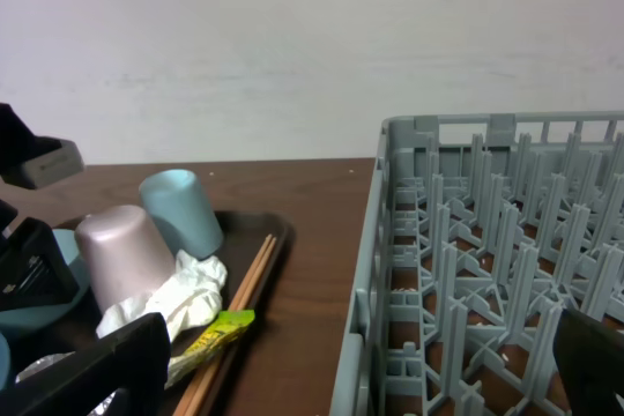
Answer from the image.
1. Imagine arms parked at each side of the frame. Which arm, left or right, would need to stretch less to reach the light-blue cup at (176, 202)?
Left
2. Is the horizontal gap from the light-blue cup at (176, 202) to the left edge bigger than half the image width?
No
